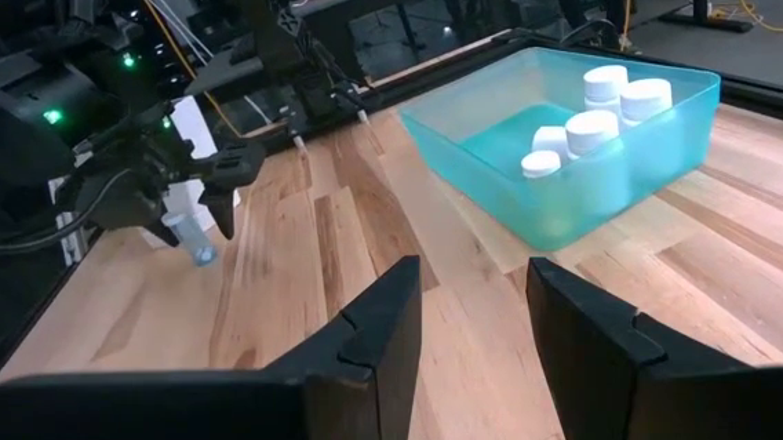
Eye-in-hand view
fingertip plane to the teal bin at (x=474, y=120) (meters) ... 0.44
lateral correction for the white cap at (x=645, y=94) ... right
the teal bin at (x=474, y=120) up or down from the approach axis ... down
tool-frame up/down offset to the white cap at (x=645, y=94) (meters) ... up 0.01
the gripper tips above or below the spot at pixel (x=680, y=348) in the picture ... above
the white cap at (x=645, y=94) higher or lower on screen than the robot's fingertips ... higher
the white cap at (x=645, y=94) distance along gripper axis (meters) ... 0.24
